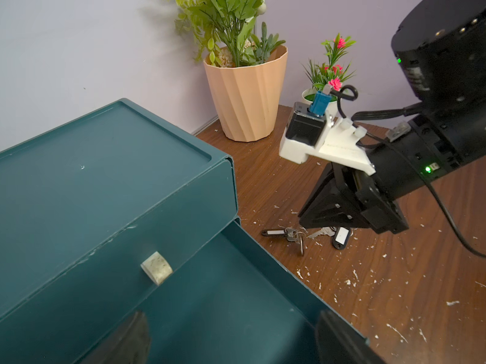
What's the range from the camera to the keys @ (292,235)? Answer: Roughly 367 millimeters.
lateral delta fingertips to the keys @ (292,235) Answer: For the keys @ (292,235): 111 millimeters to the right.
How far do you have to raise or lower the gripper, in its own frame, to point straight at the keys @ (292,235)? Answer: The up/down offset of the keys @ (292,235) from the tool axis, in the gripper's frame, is 133 millimeters down.
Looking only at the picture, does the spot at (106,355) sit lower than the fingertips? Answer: Yes.
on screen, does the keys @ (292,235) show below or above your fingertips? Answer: The keys @ (292,235) appears above the fingertips in the picture.
